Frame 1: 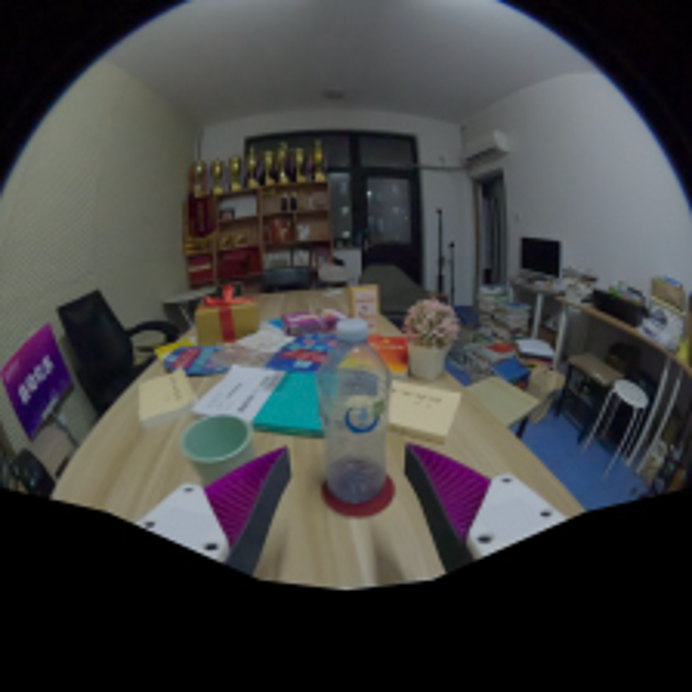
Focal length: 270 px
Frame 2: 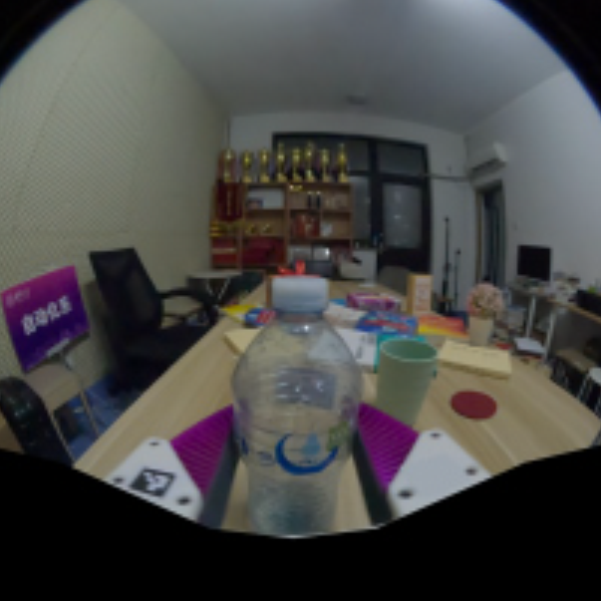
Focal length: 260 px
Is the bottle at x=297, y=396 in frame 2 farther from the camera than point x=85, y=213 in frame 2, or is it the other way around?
point x=85, y=213 in frame 2
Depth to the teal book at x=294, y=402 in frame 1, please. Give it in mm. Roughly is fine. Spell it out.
four hundred seventy-three millimetres
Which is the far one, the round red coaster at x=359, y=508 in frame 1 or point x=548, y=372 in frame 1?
point x=548, y=372 in frame 1
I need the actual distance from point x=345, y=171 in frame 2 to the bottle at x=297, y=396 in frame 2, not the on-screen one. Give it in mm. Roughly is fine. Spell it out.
three thousand five hundred eighty-nine millimetres
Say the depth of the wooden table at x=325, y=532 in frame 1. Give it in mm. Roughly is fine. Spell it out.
two hundred forty-four millimetres
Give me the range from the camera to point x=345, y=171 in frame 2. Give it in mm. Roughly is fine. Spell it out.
three thousand one hundred sixty-seven millimetres
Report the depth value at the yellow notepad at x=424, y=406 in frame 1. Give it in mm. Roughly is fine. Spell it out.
four hundred fifty-five millimetres
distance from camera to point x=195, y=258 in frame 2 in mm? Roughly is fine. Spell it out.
two thousand nine hundred fifteen millimetres
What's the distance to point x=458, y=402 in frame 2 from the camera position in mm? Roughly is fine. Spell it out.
three hundred forty-nine millimetres
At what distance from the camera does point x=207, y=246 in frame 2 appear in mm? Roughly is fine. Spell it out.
three thousand two hundred forty-nine millimetres
